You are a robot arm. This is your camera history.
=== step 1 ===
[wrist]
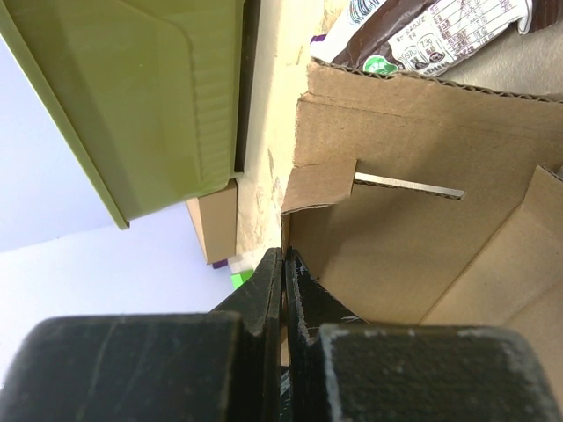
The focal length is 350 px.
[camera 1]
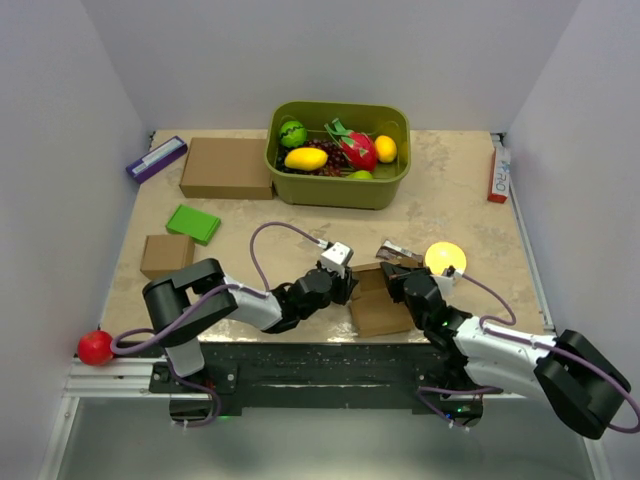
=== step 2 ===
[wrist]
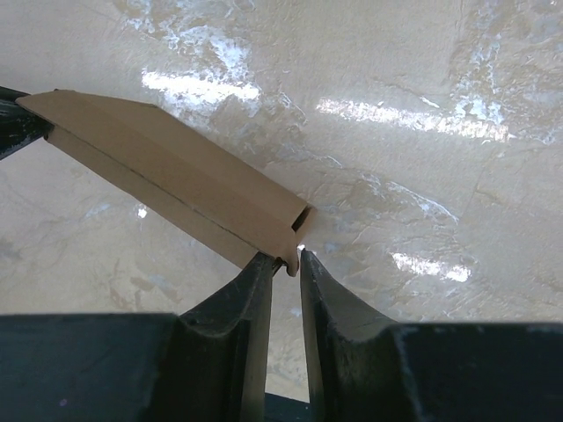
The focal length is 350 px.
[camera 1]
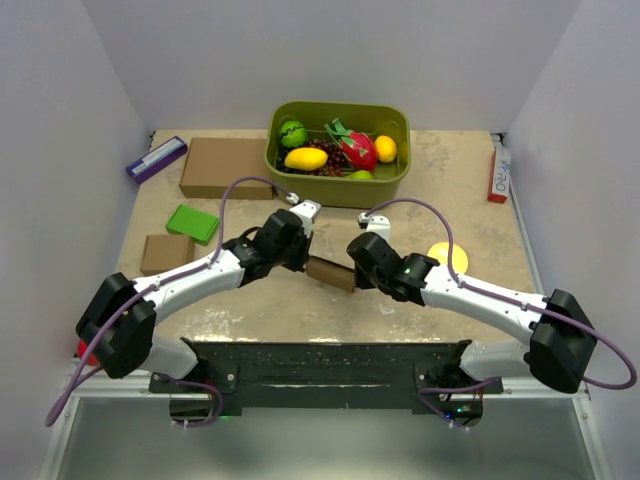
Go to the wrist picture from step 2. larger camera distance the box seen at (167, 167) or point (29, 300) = Point (29, 300).
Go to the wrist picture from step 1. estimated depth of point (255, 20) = 28.1 cm.
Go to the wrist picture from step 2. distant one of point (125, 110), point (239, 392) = Point (125, 110).
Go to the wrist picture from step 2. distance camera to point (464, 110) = 21.1 cm.
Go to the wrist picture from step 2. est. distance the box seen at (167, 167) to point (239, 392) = 11.1 cm.
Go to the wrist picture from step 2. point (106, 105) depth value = 16.8 cm.
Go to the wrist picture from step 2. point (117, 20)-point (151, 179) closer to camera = Point (151, 179).
